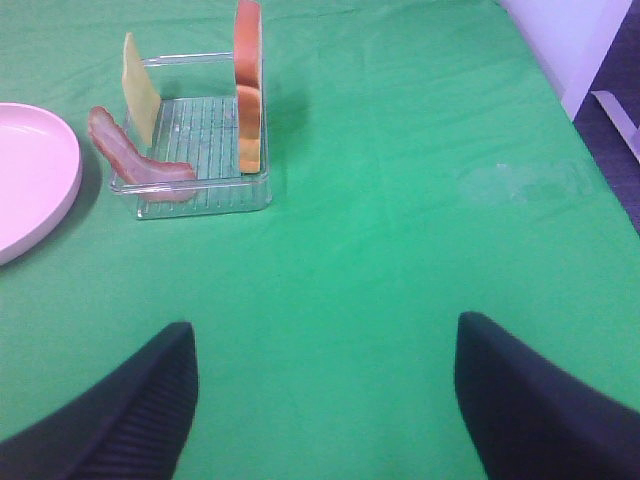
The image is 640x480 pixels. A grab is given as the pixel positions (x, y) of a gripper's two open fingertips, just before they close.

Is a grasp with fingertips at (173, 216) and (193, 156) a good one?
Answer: Yes

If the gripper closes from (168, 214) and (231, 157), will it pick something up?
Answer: No

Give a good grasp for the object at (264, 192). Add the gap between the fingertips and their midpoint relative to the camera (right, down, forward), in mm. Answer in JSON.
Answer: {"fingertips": [[192, 216], [196, 155]], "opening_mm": 79, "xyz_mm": [-118, -36, 469]}

